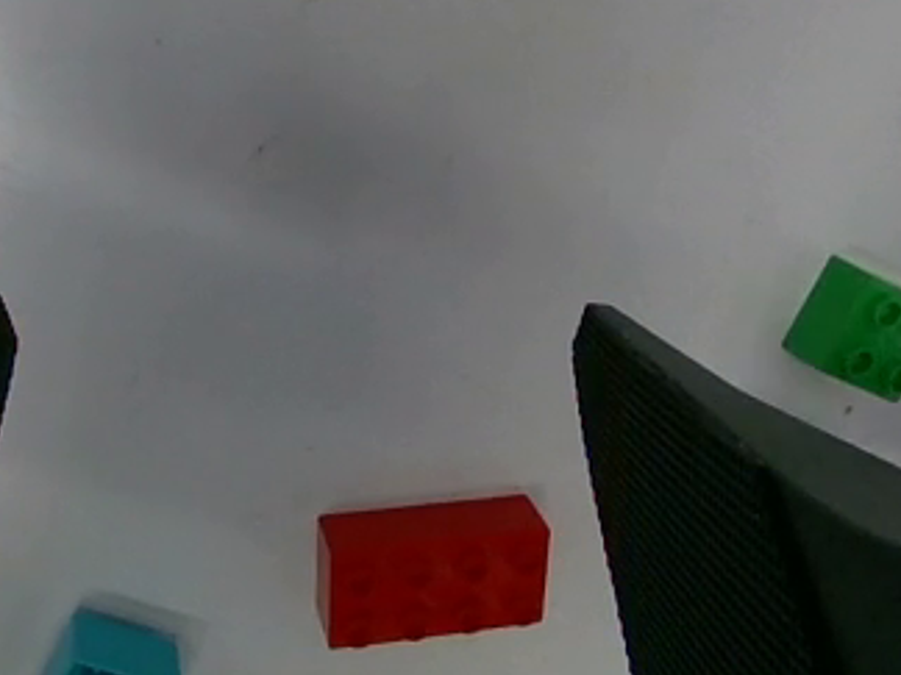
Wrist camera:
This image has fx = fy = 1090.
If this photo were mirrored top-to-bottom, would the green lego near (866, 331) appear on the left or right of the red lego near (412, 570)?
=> Right
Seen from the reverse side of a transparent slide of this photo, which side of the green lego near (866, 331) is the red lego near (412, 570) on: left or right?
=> Right
